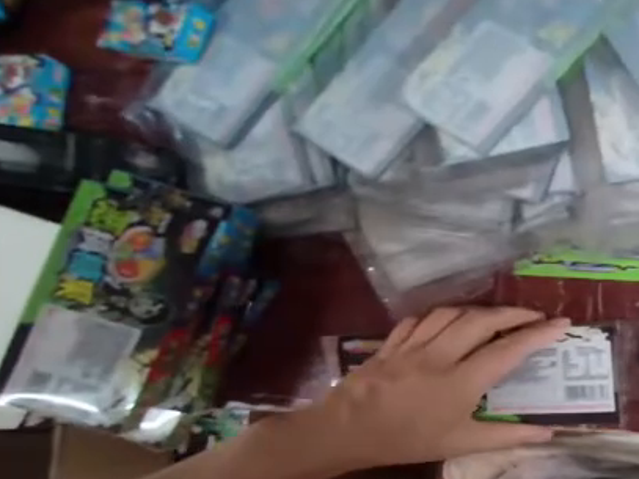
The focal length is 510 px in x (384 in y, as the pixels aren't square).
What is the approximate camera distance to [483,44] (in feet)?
1.178

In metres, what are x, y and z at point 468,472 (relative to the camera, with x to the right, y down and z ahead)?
(0.083, 0.225, 0.359)

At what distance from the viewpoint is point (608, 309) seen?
29.8cm

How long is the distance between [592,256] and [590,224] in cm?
2.7

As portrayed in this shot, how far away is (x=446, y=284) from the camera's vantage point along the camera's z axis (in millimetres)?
368

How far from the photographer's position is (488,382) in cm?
27.7

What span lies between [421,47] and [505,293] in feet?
0.677

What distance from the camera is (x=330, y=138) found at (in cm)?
42.6

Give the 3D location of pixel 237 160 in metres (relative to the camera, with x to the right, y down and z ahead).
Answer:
(-0.048, -0.069, 0.481)

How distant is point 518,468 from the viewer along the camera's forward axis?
0.312 meters

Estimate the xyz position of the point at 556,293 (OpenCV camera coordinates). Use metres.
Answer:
(0.135, 0.035, 0.321)

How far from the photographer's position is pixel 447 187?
14.24 inches

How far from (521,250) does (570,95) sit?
0.125 m

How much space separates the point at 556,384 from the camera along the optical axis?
280 mm

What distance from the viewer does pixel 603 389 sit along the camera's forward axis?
263 mm
